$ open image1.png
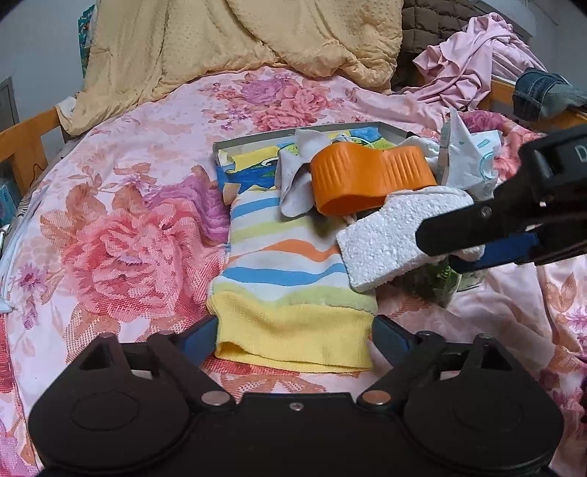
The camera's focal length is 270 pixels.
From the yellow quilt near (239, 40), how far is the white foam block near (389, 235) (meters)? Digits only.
0.858
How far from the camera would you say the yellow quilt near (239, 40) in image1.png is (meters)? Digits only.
0.663
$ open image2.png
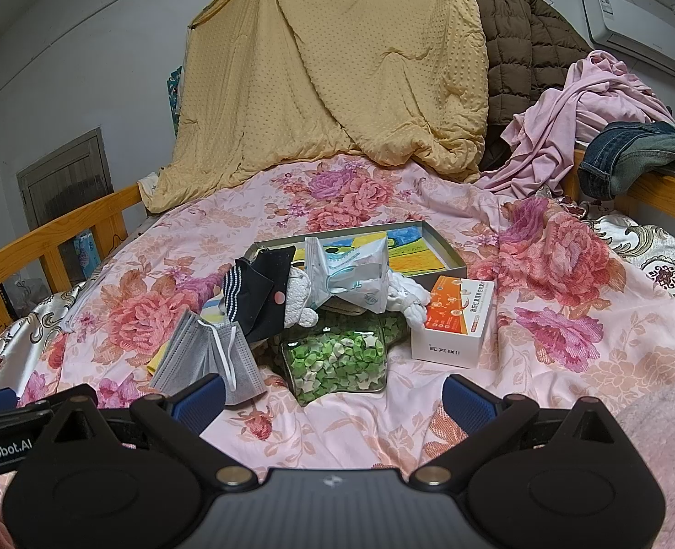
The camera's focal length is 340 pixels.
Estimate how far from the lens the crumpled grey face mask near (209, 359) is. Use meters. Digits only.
0.288
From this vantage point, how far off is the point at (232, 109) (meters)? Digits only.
1.128
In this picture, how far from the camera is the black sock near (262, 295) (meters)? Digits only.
0.313
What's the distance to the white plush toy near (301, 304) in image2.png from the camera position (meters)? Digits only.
0.313
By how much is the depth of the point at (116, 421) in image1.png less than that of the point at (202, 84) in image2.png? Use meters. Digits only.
1.122
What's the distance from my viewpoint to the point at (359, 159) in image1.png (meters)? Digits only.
0.184
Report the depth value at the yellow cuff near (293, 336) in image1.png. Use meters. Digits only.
0.156
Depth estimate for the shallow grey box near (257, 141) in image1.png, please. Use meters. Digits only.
0.463
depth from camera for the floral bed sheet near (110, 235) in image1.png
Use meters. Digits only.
0.206
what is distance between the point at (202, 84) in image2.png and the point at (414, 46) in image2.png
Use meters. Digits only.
0.841
